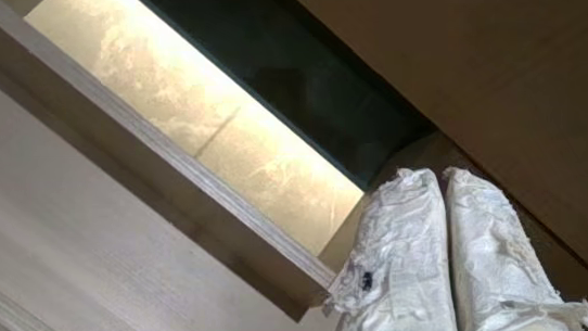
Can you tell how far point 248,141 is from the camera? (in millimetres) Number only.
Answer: 921
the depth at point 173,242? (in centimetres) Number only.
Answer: 65.4
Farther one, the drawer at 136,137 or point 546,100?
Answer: drawer at 136,137
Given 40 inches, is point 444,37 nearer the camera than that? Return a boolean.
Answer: True
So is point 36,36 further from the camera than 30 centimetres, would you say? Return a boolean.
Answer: True
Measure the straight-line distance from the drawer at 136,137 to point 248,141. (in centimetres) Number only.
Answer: 36.3
